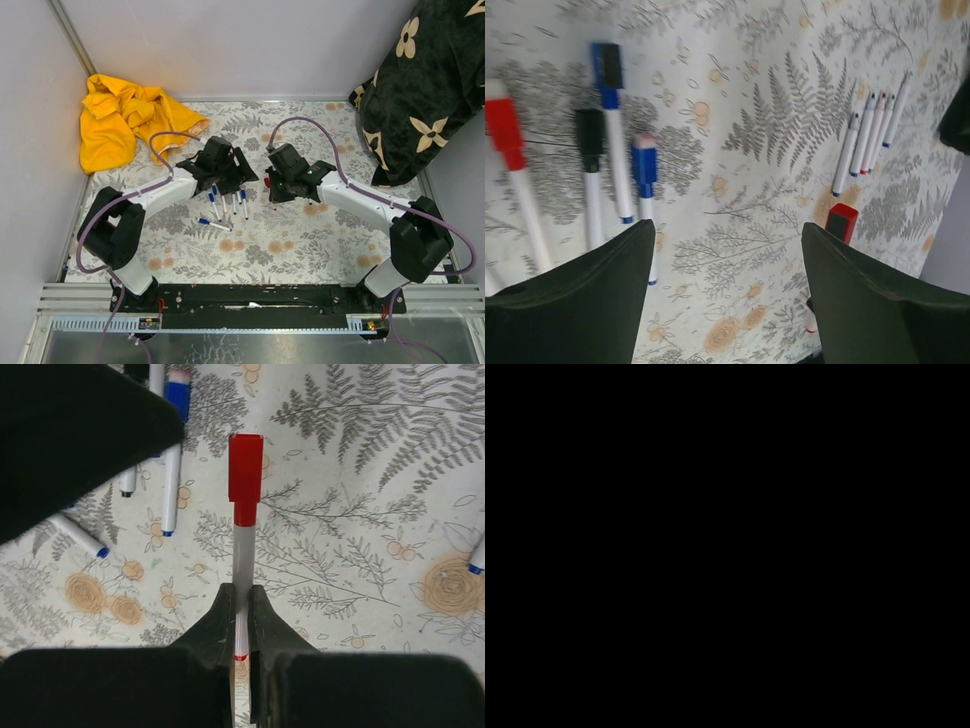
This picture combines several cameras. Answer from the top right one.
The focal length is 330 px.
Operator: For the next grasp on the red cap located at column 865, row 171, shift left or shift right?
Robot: Right.
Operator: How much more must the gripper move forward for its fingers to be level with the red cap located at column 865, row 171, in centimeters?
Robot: Approximately 16.2 centimeters.
